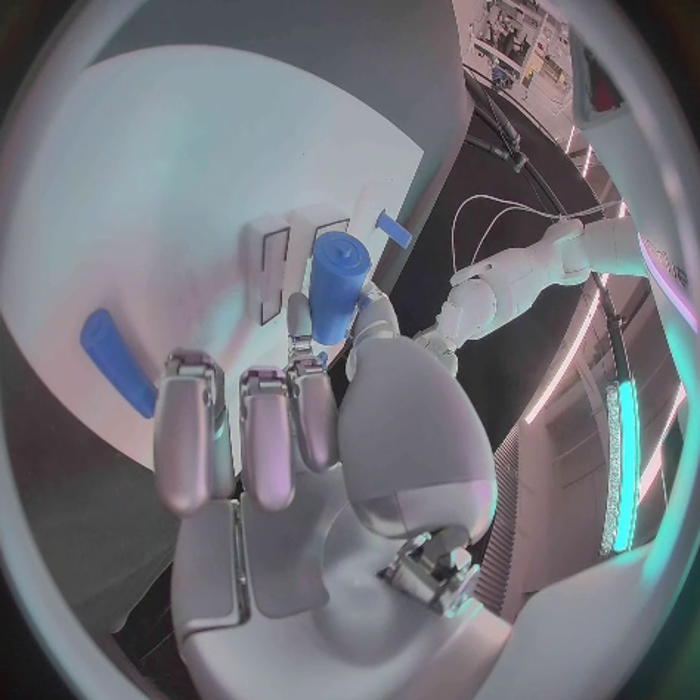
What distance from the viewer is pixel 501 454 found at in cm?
135.4

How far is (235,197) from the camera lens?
0.070 m

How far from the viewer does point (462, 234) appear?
56.5cm

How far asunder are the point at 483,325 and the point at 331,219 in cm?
33.0

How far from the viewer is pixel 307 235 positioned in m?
0.110

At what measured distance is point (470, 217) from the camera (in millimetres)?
532

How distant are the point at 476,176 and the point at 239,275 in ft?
2.375

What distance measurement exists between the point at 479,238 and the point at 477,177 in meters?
0.162

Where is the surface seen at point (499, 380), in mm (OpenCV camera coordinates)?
(795, 129, 880)

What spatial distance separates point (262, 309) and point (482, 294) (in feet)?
1.162

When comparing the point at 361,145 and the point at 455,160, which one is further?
the point at 455,160

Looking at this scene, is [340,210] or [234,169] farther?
[340,210]

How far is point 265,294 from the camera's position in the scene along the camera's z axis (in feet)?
0.364

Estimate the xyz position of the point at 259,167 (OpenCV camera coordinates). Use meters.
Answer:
(-0.041, -0.067, 0.071)

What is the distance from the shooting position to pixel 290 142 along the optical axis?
0.076m

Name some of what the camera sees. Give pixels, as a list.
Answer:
- blue cylinder [337, 287]

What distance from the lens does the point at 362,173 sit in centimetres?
14.3

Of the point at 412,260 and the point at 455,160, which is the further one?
the point at 412,260
